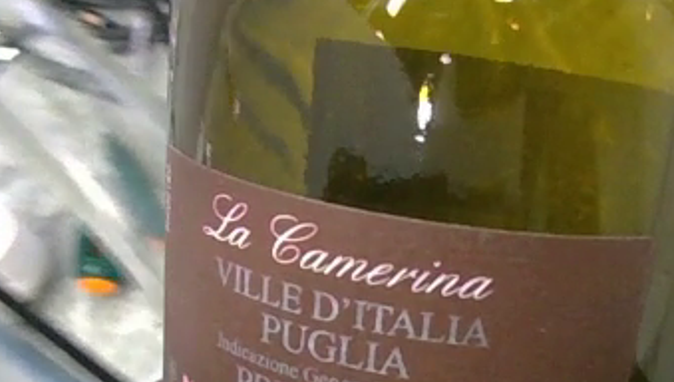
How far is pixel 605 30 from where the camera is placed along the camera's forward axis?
0.253 feet

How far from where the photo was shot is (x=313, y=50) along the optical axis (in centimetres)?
8.1

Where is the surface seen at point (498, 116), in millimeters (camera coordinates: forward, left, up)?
(77, -15, 7)

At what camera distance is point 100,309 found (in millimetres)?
416

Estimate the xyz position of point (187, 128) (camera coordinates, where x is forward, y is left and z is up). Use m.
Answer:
(0.093, 0.015, 0.006)

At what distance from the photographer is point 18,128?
0.473 meters

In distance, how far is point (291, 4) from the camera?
82 mm

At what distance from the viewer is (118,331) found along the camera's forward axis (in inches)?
16.12

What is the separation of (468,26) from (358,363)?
3.2 cm

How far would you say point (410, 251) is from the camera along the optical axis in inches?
3.05

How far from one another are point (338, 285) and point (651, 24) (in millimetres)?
38

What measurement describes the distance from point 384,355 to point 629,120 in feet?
0.104

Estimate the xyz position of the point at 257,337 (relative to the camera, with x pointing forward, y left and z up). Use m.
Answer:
(0.084, 0.007, -0.014)

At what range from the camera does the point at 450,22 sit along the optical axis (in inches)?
3.05

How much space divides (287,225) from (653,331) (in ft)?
0.126

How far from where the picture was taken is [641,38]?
0.256ft

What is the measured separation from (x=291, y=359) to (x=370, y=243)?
14mm
